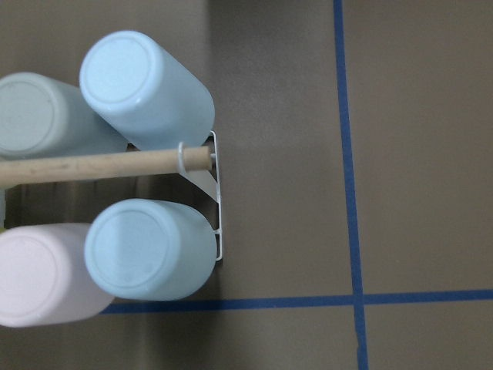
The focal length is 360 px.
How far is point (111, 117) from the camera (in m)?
0.217
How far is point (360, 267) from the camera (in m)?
0.350
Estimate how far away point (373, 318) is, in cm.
34.4
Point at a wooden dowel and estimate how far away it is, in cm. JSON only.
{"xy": [152, 162], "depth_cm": 20.2}
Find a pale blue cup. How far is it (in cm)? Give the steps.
Pixel: (151, 248)
Edges: (147, 299), (154, 200)
Apparent size = √((154 - 147)² + (299 - 200)²) = 99 px
Real size ≈ 5.7 cm
Distance from the camera = focal length · real size / apparent size = 360 · 5.7 / 99 = 20.7 cm
